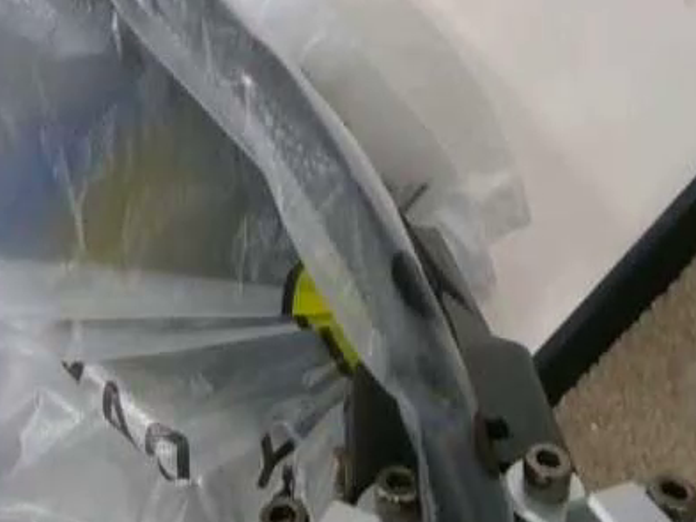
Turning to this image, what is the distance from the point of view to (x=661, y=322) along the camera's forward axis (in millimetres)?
461

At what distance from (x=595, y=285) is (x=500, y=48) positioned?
0.19m

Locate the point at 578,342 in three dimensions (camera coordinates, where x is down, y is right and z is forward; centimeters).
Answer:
(5.2, 19.7, 47.8)

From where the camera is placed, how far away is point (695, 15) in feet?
1.25

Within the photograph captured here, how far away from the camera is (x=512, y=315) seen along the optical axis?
17.77 inches

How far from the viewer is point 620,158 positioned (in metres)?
0.41

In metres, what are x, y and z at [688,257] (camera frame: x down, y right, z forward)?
(-0.002, 0.281, 0.461)

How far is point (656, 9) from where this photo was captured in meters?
0.37

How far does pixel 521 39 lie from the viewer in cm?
36.1

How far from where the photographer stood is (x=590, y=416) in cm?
47.1

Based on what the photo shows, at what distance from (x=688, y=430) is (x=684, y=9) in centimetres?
22.4

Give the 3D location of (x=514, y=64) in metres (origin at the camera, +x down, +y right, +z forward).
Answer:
(-0.092, 0.106, 0.366)

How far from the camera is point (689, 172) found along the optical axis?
1.427 ft

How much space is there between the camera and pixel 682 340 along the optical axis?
44.1 centimetres
